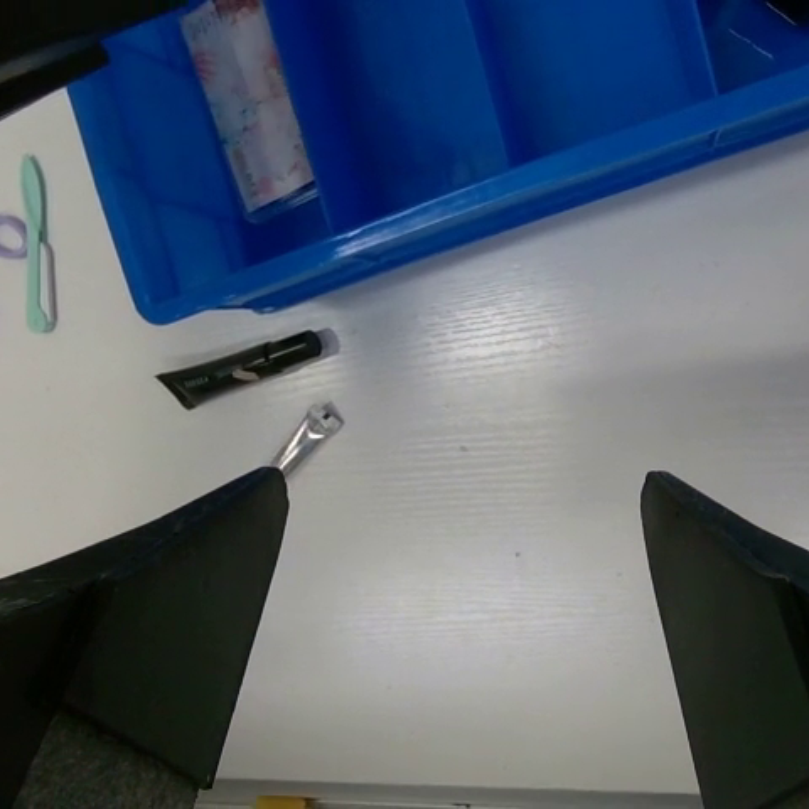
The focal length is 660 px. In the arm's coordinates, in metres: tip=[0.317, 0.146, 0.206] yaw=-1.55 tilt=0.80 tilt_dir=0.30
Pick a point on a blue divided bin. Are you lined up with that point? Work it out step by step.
Blue divided bin: at (462, 118)
Going straight down, the gripper lands at: (582, 398)
Error right in the image ≈ -0.059 m
Error up in the image ≈ 0.137 m
Image right, in the arm's axes = (cos(yaw), sin(yaw)) = (cos(-1.55), sin(-1.55)) = (0.021, -1.000)
Image up, in the arm's axes = (-sin(yaw), cos(yaw)) = (1.000, 0.021)
Move = error right * image right + error up * image up = -0.059 * (0.021, -1.000) + 0.137 * (1.000, 0.021) = (0.136, 0.062) m
New position = tip + move = (0.317, 0.146) + (0.136, 0.062) = (0.453, 0.208) m
Distance to move = sqrt(0.136^2 + 0.062^2) = 0.149 m
Lined up (within 0.02 m)? 0.149 >= 0.02, so no
